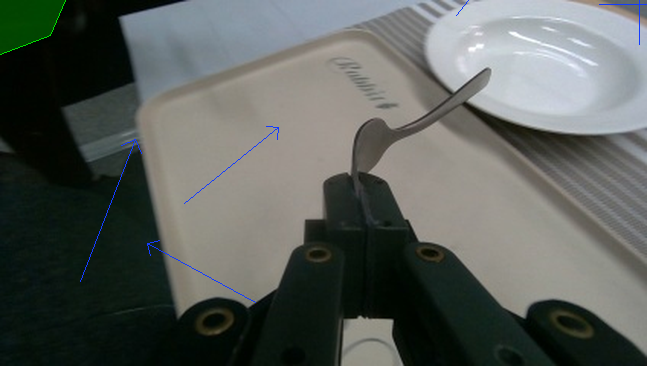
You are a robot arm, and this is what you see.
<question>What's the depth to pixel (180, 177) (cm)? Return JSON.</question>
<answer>{"estimate_cm": 28.0}</answer>
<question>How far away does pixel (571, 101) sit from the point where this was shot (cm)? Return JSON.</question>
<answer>{"estimate_cm": 28.8}</answer>
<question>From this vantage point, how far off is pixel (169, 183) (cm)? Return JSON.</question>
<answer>{"estimate_cm": 27.7}</answer>
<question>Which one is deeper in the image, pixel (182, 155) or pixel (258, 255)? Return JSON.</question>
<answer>{"estimate": "pixel (182, 155)"}</answer>
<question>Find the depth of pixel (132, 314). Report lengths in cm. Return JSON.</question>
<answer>{"estimate_cm": 21.5}</answer>
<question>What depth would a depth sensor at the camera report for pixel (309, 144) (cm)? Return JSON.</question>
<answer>{"estimate_cm": 29.1}</answer>
